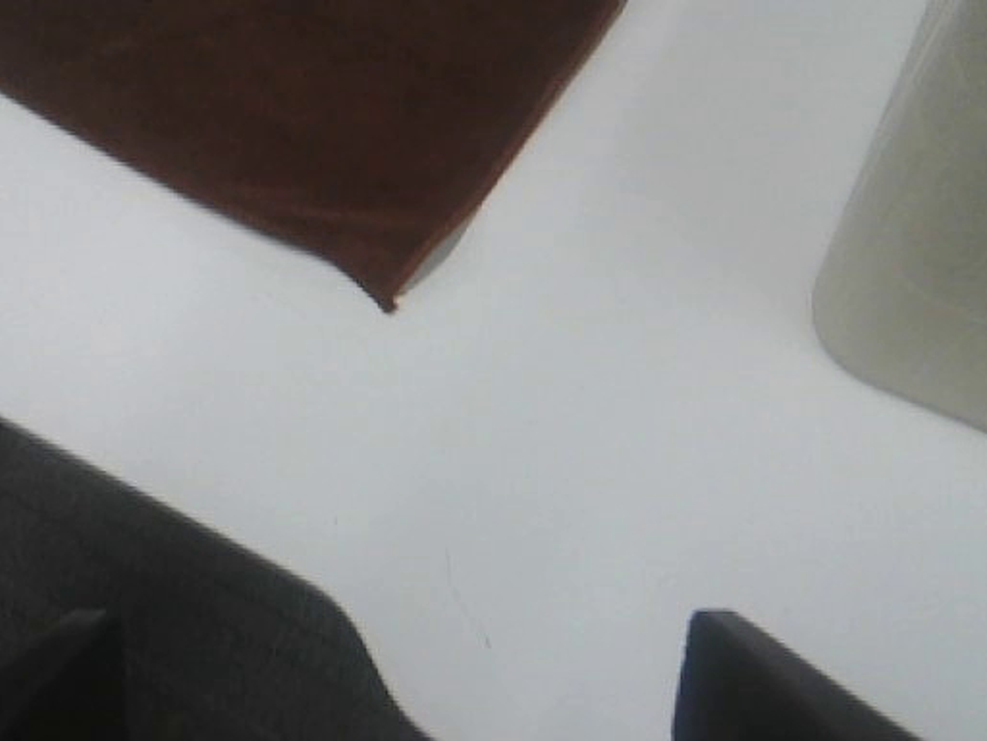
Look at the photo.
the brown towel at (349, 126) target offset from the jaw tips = Left 14 millimetres, up 47 millimetres, forward 314 millimetres
